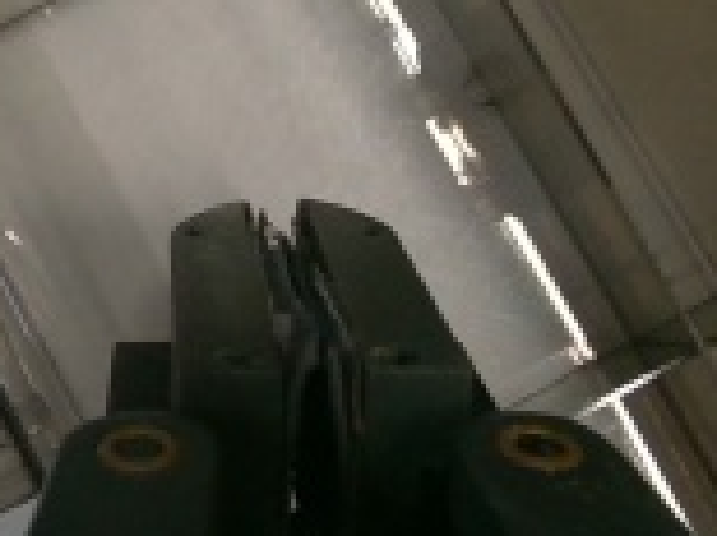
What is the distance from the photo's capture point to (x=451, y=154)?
12.9cm

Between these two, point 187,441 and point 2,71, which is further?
point 2,71

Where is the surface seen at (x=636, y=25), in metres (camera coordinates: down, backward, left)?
(-0.031, -0.133, -0.034)

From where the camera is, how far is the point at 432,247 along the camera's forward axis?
128 mm

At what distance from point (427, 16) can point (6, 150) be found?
0.056 meters

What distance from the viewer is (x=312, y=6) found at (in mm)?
128

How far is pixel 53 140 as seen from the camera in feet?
0.400

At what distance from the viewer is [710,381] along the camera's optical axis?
132 mm

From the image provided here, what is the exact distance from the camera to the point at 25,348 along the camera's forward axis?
0.119 m

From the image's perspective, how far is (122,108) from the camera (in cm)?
12.3

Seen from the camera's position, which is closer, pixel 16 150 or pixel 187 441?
pixel 187 441

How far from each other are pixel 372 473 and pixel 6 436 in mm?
45

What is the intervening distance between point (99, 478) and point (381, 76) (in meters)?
0.077

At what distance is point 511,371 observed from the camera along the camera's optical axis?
0.129 meters

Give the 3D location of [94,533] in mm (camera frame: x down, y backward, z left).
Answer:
(16, -60, 16)

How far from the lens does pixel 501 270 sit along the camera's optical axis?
0.129 m

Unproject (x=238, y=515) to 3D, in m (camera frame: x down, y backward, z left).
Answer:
(0.019, -0.077, 0.009)

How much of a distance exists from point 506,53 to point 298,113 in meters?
0.027

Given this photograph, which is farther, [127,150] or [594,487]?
[127,150]
